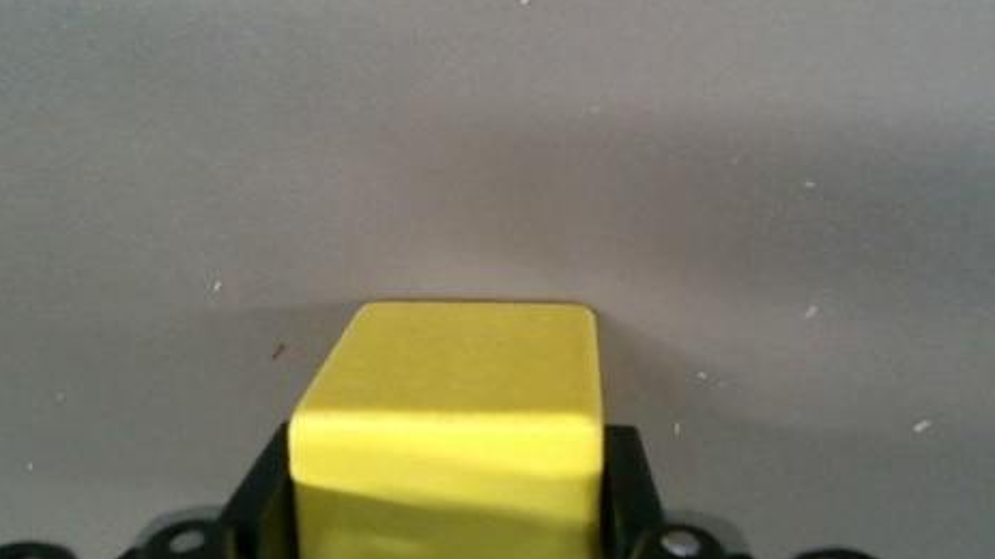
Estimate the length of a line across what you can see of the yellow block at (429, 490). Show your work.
Actual size ~ 4.7 cm
Opposite edges: (297, 490), (598, 490)
Size in pixels = 598 - 297 = 301 px
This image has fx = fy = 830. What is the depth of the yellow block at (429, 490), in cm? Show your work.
Depth = focal length * actual size / size in pixels = 830 * 4.7 / 301 = 13.0 cm
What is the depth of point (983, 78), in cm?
15.9
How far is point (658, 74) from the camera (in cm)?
16.3
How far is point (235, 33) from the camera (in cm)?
16.7
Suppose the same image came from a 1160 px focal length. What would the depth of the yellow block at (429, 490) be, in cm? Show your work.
Depth = focal length * actual size / size in pixels = 1160 * 4.7 / 301 = 18.1 cm
